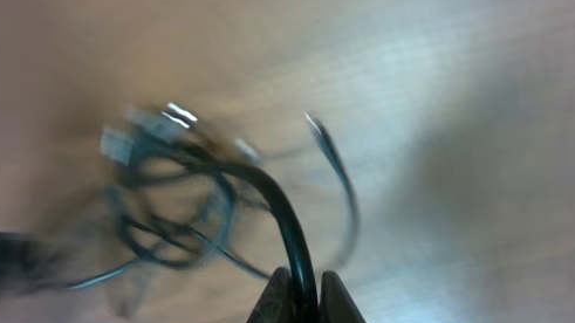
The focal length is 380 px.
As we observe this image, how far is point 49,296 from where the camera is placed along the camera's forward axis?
412mm

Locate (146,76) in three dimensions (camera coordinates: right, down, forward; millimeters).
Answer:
(-120, -73, 333)

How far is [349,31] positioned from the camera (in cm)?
27.1

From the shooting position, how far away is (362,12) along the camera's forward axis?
0.266 meters

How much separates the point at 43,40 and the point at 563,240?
462 mm

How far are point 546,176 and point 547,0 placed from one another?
0.115m

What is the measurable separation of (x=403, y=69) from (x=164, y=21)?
19.9cm

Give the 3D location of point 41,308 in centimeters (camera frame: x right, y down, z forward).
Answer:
(-25.6, 15.3, 41.8)

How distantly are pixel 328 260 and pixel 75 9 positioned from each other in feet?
1.020

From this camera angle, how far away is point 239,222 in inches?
12.83

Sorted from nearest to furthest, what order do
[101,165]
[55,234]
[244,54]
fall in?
[244,54], [101,165], [55,234]

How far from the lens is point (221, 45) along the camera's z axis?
0.306m

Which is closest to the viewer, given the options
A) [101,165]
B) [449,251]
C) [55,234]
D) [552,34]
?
[552,34]

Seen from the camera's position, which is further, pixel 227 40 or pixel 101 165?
pixel 101 165

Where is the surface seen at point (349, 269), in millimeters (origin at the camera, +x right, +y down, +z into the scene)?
(50, 86, 300)

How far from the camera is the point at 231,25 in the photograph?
301mm

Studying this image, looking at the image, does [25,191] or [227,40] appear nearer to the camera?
[227,40]

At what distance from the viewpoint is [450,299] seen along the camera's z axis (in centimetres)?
27.8

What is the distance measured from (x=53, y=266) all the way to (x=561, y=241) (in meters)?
0.455

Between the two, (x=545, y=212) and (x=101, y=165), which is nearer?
(x=545, y=212)

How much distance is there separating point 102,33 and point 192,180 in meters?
0.153

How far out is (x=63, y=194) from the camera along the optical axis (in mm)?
384

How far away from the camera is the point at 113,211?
36.8cm
